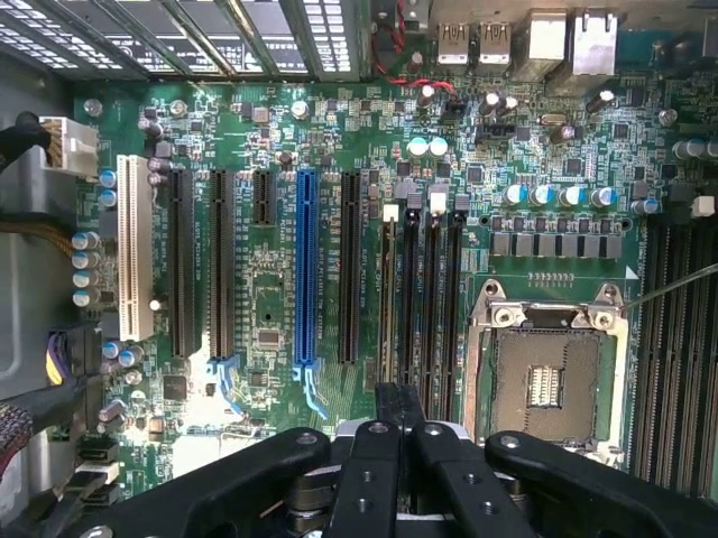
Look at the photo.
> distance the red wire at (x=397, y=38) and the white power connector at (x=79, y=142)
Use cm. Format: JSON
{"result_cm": 14.5}
